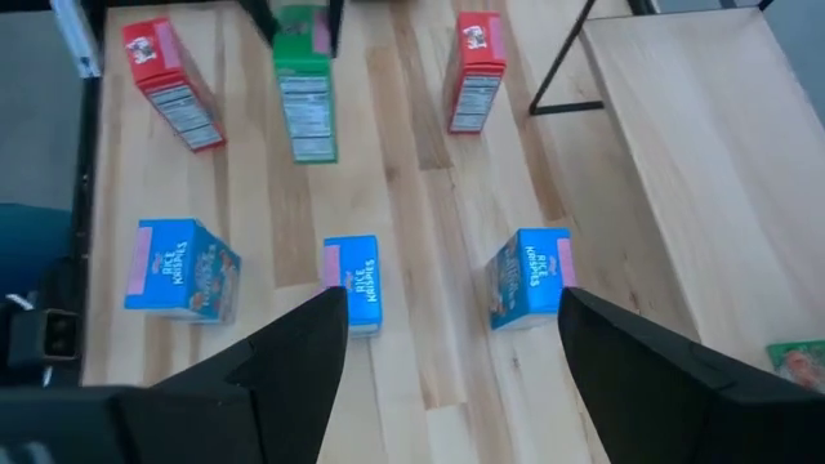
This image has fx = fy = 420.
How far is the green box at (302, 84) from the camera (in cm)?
32.5
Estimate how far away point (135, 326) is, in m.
0.42
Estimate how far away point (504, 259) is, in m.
0.40
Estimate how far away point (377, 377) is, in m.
0.42
